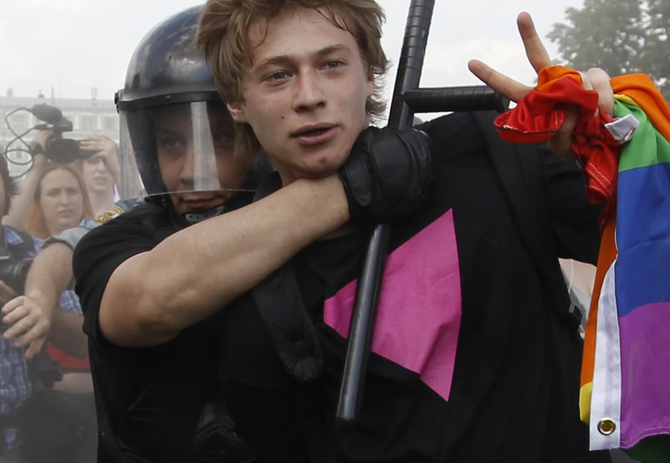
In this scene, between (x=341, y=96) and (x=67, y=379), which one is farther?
(x=67, y=379)

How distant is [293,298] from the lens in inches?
59.6

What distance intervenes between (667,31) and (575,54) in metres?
0.78

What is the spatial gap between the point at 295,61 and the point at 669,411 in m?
0.86

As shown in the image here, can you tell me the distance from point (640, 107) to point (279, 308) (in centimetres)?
69

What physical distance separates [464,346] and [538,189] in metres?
0.30

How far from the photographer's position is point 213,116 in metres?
2.04

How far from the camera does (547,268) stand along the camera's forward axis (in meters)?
1.48

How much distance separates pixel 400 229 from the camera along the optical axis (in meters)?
1.54

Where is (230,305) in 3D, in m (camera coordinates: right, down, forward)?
(-0.19, 0.13, 1.58)

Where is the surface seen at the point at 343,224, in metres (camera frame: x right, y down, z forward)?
(0.02, -0.01, 1.57)

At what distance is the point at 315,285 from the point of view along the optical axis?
156cm

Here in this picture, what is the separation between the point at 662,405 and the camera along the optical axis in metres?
1.28

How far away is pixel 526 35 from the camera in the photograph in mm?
1394

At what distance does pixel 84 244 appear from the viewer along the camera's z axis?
75.3 inches

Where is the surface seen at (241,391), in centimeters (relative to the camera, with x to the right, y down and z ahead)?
(-17, 29, 156)

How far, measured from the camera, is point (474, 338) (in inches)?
58.0

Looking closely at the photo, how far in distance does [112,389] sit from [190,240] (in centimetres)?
60

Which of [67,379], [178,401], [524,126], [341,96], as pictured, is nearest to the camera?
[524,126]

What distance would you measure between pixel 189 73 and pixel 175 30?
18 centimetres

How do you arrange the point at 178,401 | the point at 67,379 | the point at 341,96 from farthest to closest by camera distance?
the point at 67,379 > the point at 178,401 > the point at 341,96

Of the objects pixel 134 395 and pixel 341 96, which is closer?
pixel 341 96

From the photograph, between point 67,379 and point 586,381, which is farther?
point 67,379
